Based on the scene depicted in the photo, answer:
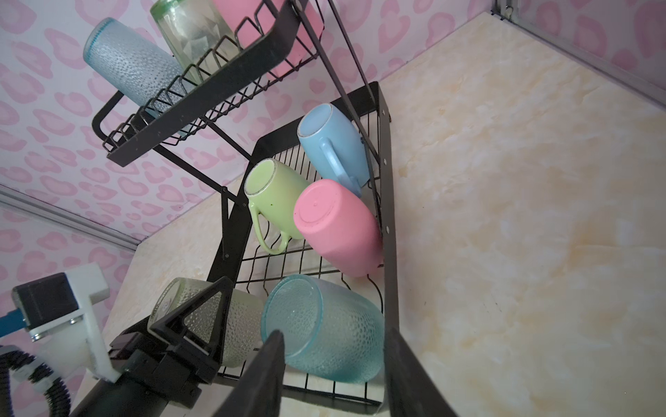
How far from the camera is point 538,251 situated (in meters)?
0.228

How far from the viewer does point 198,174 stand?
0.374 meters

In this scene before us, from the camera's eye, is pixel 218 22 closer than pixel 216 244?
Yes

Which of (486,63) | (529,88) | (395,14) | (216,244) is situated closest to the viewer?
(529,88)

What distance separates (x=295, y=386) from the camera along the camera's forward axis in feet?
0.880

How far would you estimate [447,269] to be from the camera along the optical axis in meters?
0.263

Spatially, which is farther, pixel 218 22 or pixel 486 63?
pixel 486 63

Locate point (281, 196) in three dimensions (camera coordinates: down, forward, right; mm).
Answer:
(-16, 304, -64)

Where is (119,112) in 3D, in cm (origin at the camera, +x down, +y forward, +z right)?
(-20.2, 51.6, -46.9)

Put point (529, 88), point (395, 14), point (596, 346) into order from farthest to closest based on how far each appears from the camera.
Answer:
point (395, 14)
point (529, 88)
point (596, 346)

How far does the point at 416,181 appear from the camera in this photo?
0.337 meters

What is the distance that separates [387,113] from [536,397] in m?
0.363

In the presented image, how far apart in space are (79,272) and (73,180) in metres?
0.672

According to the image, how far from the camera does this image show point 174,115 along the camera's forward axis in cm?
20.9

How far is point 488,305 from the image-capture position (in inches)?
9.01

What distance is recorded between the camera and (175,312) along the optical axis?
0.202 m

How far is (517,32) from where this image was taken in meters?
0.367

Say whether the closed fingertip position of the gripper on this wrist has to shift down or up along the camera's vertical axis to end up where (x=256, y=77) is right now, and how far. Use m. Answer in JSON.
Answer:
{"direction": "up", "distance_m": 0.142}

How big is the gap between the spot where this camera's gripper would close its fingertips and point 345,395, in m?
0.190

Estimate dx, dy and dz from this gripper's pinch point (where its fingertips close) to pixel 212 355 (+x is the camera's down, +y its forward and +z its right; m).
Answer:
(0.073, 0.116, -0.108)

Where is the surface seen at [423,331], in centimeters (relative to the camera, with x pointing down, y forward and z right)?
(12.1, 24.7, 9.8)

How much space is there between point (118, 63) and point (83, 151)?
1.593 feet

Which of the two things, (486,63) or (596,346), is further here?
(486,63)

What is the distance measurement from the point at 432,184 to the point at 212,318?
1.010 ft

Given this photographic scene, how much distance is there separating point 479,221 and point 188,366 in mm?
323

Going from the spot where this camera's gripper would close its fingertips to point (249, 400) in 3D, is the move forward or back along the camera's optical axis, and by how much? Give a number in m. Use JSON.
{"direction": "back", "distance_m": 0.033}

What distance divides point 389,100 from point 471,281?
1.120 feet
